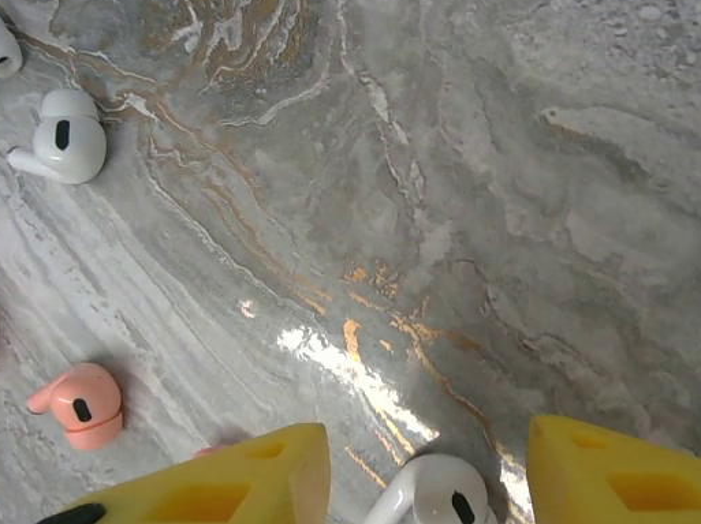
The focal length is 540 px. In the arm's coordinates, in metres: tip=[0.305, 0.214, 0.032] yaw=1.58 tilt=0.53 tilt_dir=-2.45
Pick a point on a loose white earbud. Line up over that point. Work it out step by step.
Loose white earbud: at (440, 504)
Where the gripper would land: (457, 407)
Gap right in the picture: about 0.000 m
Gap up in the picture: about -0.014 m
Picture right, in the arm's axes = (cos(yaw), sin(yaw)) = (cos(1.58), sin(1.58)) = (-0.009, 1.000)
Picture up, in the arm's axes = (-sin(yaw), cos(yaw)) = (-1.000, -0.009)
Move = gap right * picture right + gap up * picture up = 0.000 * (-0.009, 1.000) + (-0.014) * (-1.000, -0.009) = (0.014, 0.000) m
Target = tip + move = (0.305, 0.214) + (0.014, 0.000) = (0.319, 0.214) m
Distance to move = sqrt(0.014^2 + 0.000^2) = 0.014 m
Already lined up (within 0.02 m)? 0.014 < 0.02, so yes
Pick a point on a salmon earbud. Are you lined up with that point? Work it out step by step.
Salmon earbud: at (78, 403)
Where the gripper would land: (457, 407)
Gap right in the picture: about -0.095 m
Gap up in the picture: about -0.006 m
Picture right, in the arm's axes = (cos(yaw), sin(yaw)) = (cos(1.58), sin(1.58)) = (-0.009, 1.000)
Picture up, in the arm's axes = (-sin(yaw), cos(yaw)) = (-1.000, -0.009)
Move = gap right * picture right + gap up * picture up = -0.095 * (-0.009, 1.000) + (-0.006) * (-1.000, -0.009) = (0.007, -0.095) m
Target = tip + move = (0.305, 0.214) + (0.007, -0.095) = (0.312, 0.119) m
Distance to move = sqrt(0.007^2 + (-0.095)^2) = 0.095 m
Lined up (within 0.02 m)? 0.095 >= 0.02, so no
